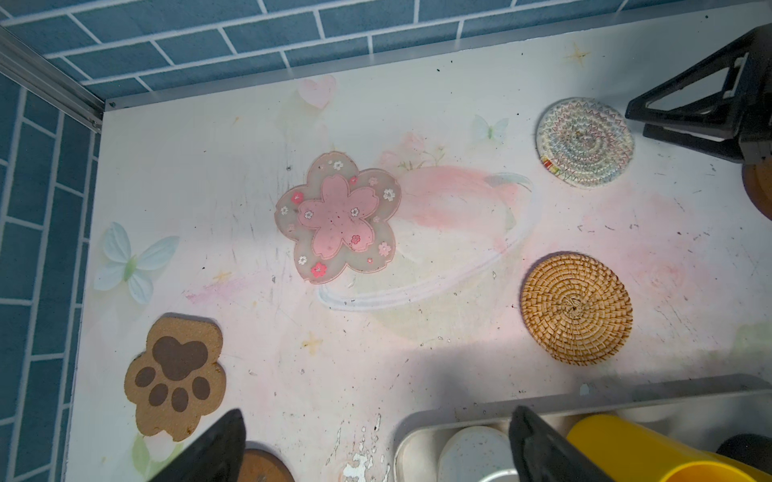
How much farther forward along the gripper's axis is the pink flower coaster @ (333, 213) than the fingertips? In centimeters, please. approx. 25.1cm
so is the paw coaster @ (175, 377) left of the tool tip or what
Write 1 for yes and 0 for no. 1
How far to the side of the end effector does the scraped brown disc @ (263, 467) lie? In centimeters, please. 11.6cm left
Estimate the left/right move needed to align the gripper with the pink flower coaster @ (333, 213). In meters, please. 0.054m left
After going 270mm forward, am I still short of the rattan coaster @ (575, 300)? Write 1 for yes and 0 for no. 0
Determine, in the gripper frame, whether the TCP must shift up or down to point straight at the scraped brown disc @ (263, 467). down
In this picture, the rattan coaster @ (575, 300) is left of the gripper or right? right
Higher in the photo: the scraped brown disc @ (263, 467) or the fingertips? the fingertips
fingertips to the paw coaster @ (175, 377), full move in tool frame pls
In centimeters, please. 22.9cm left; 16.5cm down; 15.2cm forward
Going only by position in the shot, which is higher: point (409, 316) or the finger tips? point (409, 316)
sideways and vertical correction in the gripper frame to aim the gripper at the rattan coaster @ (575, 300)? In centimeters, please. 20.8cm right; 8.1cm down
